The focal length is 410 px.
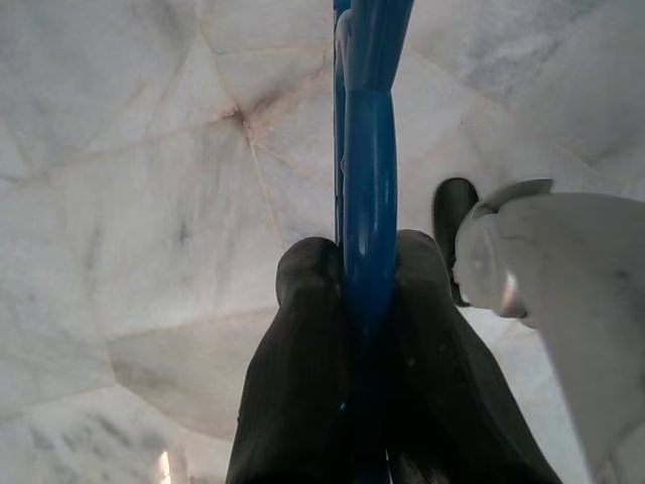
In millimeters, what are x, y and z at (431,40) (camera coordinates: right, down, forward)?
(156, -295, 571)

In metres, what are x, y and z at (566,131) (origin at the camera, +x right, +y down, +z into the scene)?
(0.349, -0.165, 0.570)

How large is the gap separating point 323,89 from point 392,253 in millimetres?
584

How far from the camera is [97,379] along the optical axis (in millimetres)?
748

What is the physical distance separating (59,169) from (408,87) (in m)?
0.59

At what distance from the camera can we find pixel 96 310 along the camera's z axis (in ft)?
2.37

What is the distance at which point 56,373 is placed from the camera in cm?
75.7

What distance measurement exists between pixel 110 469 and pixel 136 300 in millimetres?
353

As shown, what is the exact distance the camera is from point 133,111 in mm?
649

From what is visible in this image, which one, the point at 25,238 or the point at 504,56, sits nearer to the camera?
the point at 504,56

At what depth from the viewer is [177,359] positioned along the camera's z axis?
718 millimetres

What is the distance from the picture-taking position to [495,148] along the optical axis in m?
0.58

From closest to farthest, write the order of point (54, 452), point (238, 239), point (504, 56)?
point (504, 56), point (238, 239), point (54, 452)

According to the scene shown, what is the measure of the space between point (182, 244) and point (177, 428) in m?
0.35

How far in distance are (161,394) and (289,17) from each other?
67.3cm

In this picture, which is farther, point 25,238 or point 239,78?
point 25,238

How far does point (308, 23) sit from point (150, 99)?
0.909 ft

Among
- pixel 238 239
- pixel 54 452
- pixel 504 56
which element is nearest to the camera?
pixel 504 56

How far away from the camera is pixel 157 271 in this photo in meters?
0.69

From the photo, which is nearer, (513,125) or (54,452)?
(513,125)

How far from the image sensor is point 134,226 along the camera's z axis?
2.249 feet

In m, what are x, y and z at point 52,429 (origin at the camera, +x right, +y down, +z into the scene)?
(-0.526, 0.354, 0.780)

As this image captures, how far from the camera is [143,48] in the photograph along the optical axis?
62.7cm
